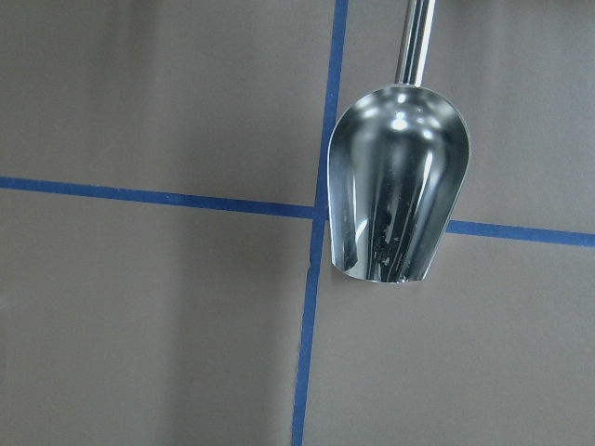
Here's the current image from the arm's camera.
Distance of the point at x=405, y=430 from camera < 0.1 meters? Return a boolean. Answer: False
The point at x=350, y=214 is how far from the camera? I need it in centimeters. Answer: 32.2 centimeters
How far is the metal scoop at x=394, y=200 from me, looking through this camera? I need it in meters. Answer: 0.314 meters
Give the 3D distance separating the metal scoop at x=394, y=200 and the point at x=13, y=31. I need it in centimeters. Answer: 35.1 centimeters
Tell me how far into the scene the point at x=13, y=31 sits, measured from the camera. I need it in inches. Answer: 14.4 inches
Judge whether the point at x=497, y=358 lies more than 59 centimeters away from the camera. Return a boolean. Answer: False
